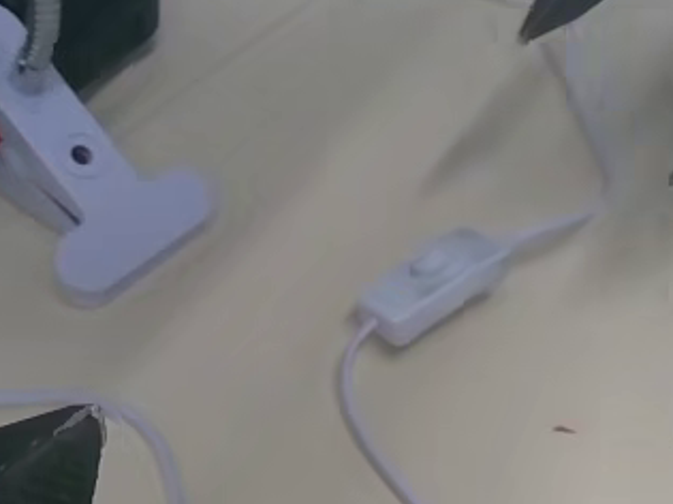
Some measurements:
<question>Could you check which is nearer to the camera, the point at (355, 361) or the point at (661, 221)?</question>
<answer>point at (355, 361)</answer>
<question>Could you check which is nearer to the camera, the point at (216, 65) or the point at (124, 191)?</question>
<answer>point at (124, 191)</answer>
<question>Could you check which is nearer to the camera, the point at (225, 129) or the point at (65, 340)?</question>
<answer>point at (65, 340)</answer>
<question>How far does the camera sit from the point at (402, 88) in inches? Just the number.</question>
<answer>16.6</answer>
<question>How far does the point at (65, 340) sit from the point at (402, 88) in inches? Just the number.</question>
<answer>8.3</answer>
